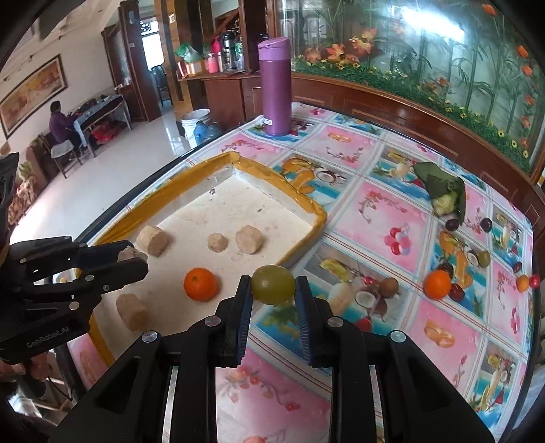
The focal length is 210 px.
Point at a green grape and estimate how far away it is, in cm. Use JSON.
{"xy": [273, 285], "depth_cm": 10.9}
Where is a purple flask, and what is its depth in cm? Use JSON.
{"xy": [275, 89], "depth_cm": 35.6}
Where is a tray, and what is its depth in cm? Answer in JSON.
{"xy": [317, 218], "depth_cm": 24.2}
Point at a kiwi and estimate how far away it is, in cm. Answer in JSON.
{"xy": [389, 287], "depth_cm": 18.6}
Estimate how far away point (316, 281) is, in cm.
21.8
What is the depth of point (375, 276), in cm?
21.5
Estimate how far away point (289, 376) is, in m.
0.16
